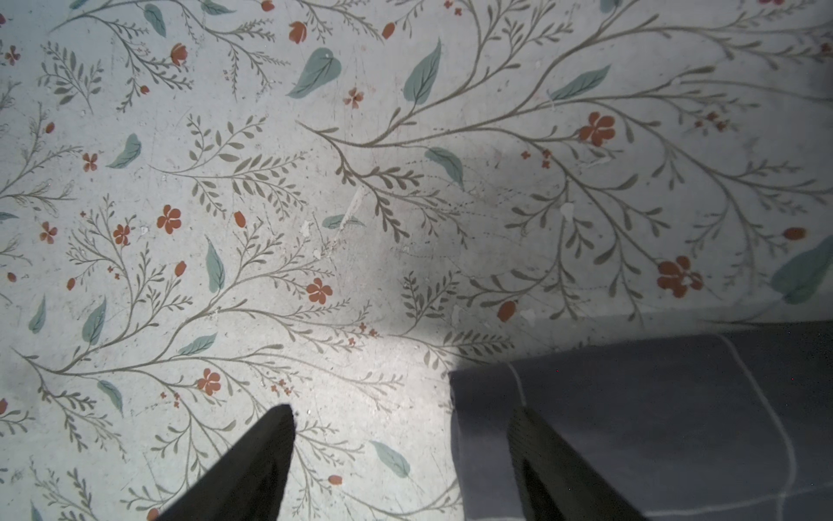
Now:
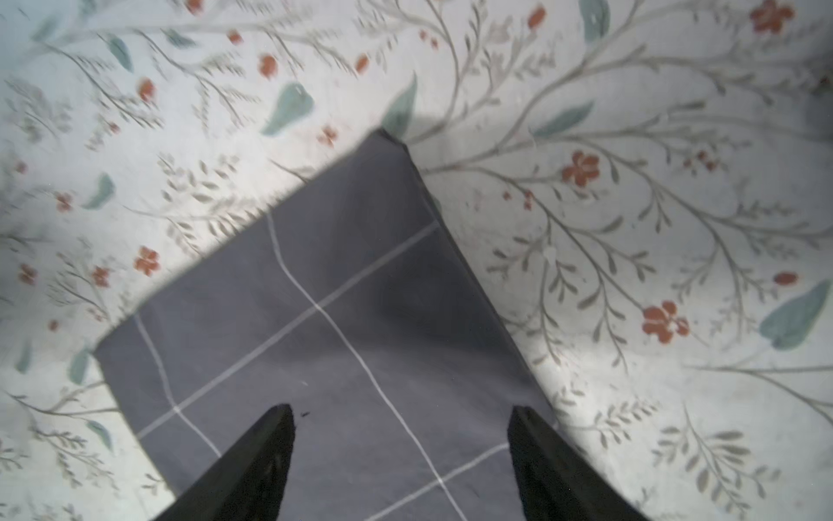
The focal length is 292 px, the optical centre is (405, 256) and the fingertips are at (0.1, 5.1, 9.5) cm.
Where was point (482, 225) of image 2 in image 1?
[501, 183]
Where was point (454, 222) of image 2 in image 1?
[474, 181]
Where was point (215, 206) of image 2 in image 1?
[241, 165]
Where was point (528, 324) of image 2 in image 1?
[546, 279]
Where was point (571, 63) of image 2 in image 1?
[588, 31]
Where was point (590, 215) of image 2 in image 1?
[606, 173]
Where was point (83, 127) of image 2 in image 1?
[114, 89]
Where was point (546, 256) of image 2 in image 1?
[564, 213]
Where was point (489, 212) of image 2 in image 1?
[509, 171]
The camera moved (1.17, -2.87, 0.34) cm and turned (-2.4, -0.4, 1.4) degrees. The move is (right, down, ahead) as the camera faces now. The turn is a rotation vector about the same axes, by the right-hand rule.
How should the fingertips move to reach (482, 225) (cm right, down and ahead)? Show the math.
Match in image 1: (501, 183)
Lens distortion: small
Corrected for the turn = (501, 183) rotated by (2.4, 0.4, -1.4) degrees = (502, 167)
Parallax in y = 167 − 225 = -58 px
Pixels from centre = 167 − 256 = -89 px
Depth = (focal length × move down − pixels from centre × move ahead) / parallax = (292 × (-2.87) − (-89) × 0.34) / (-58) = (-838.04 − (-30.26)) / (-58) = -807.78 / (-58) = 13.9 cm
Right of the camera = (x − centre x) × depth / focal length = (482 − 405) × 13.9 / 292 = 3.7 cm
Down from the camera = (y − centre y) × depth / focal length = (225 − 256) × 13.9 / 292 = -1.5 cm
Offset = (right, down, depth) − fingertips = (3.7, -1.5, 13.9) − (0.1, 5.1, 9.5) = (3.6, -6.6, 4.4) cm
Between the fingers? no
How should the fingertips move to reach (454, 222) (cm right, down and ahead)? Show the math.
Match in image 1: (474, 181)
Lens distortion: small
Corrected for the turn = (474, 181) rotated by (2.4, 0.4, -1.4) degrees = (475, 166)
Parallax in y = 166 − 222 = -56 px
Pixels from centre = 166 − 256 = -90 px
Depth = (focal length × move down − pixels from centre × move ahead) / parallax = (292 × (-2.87) − (-90) × 0.34) / (-56) = (-838.04 − (-30.6)) / (-56) = -807.44 / (-56) = 14.4 cm
Right of the camera ≈ 2.4 cm
Down from the camera ≈ -1.5 cm
Offset = (right, down, depth) − fingertips = (2.4, -1.5, 14.4) − (0.1, 5.1, 9.5) = (2.3, -6.6, 4.9) cm
Between the fingers? no
